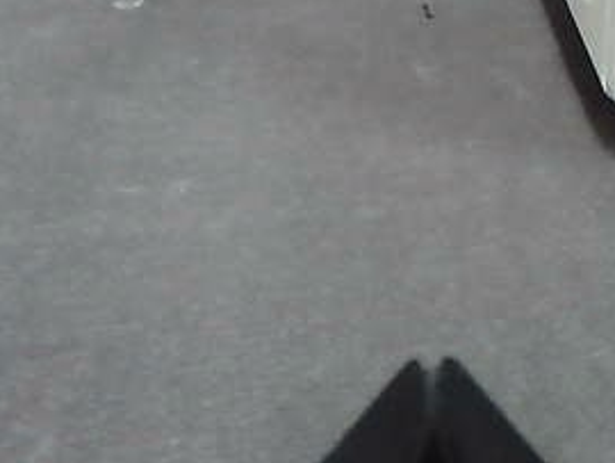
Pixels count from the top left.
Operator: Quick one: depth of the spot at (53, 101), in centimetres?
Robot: 43.6 centimetres
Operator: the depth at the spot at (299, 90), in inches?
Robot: 16.6 inches
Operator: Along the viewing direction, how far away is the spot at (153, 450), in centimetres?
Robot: 28.5 centimetres
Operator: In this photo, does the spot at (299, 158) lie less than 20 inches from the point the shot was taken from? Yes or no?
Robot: yes
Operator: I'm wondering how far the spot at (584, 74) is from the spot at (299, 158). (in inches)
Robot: 4.8 inches
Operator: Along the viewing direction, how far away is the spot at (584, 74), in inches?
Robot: 16.0 inches
